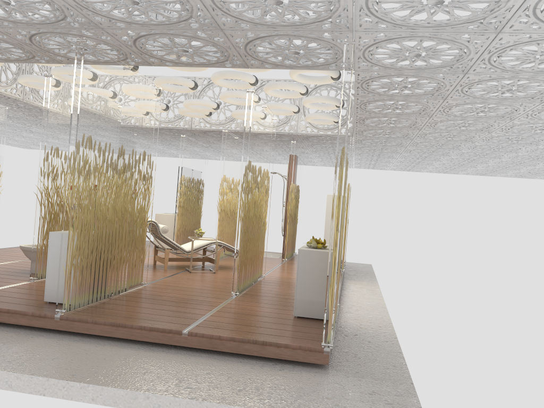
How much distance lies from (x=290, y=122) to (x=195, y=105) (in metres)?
2.16

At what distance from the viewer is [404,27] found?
4101 mm

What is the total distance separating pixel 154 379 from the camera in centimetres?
343

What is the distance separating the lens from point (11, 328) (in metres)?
4.41

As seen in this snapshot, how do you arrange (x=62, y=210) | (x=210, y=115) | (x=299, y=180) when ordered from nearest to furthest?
(x=62, y=210)
(x=210, y=115)
(x=299, y=180)

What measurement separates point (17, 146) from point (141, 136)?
1569 cm

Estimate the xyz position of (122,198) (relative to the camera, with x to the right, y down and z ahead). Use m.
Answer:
(-1.70, -0.06, 5.37)

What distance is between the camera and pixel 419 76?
17.9ft

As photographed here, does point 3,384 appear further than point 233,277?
No

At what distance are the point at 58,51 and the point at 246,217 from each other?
300 cm

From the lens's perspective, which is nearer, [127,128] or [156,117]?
[127,128]

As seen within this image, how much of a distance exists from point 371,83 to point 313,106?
2721 mm

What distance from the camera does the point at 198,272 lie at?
25.2 ft

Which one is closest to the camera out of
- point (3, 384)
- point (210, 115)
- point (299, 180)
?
point (3, 384)

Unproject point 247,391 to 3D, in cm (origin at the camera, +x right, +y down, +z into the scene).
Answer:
(-18, 133, 335)

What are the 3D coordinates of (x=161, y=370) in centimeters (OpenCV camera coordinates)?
(-85, 128, 362)

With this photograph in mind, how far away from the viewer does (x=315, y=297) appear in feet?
16.3

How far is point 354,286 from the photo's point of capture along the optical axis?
851cm

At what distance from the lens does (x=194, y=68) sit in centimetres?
667

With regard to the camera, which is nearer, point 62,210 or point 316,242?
point 316,242

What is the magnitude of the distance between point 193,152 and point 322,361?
26.4 feet

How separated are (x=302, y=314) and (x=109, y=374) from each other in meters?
2.14

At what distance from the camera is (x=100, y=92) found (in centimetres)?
474
